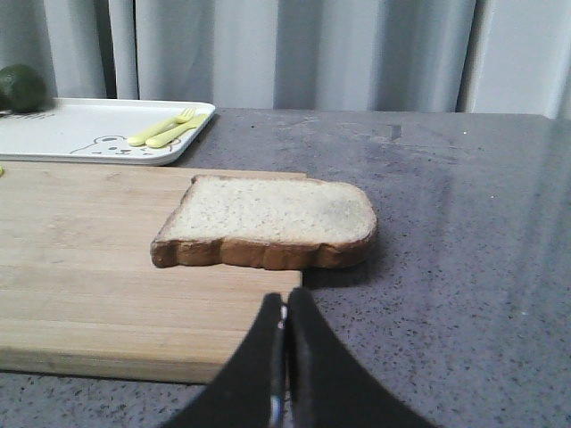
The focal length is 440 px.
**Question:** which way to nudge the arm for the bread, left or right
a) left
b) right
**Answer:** a) left

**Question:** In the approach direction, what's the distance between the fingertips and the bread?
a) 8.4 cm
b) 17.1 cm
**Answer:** b) 17.1 cm

